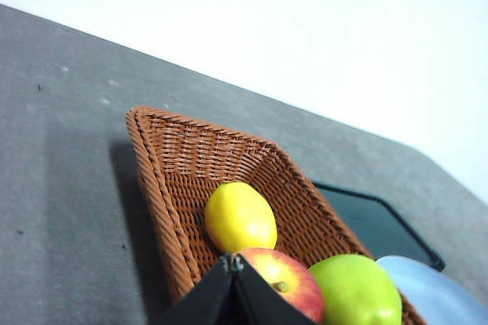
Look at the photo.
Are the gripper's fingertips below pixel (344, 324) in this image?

No.

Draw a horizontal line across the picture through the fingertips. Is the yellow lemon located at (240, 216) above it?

Yes.

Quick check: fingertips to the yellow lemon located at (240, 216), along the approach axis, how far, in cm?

Roughly 16.8 cm.

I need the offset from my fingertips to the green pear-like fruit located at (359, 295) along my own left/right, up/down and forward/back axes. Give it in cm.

8.1 cm right, 8.0 cm down, 10.4 cm forward.

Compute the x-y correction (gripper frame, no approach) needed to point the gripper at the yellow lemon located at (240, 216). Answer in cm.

0.5 cm right, 5.4 cm down.

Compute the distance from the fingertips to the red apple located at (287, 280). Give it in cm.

Roughly 11.8 cm.

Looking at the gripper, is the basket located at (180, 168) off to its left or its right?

Left.

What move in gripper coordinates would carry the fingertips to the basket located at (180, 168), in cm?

5.6 cm left, 5.0 cm down, 28.2 cm forward.

